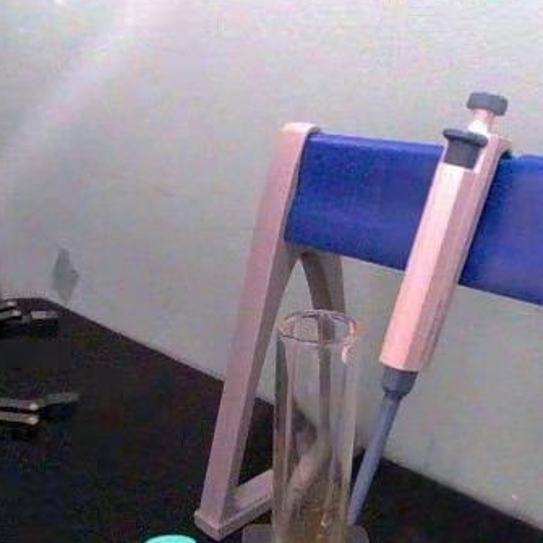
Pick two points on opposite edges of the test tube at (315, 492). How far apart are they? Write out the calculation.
True size ≈ 1.5 cm
Edge pixels: (274, 491), (347, 493)
Apparent size = sqrt((347 - 274)^2 + (493 - 491)^2) = 73 px
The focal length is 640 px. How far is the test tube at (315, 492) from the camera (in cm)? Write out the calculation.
Depth = focal length * true size / apparent size = 640 * 1.5 / 73 = 13.2 cm
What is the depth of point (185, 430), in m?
0.571
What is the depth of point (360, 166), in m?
0.362
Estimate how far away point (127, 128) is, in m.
0.674
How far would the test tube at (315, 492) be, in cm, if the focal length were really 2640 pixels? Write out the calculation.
Depth = focal length * true size / apparent size = 2640 * 1.5 / 73 = 54.2 cm
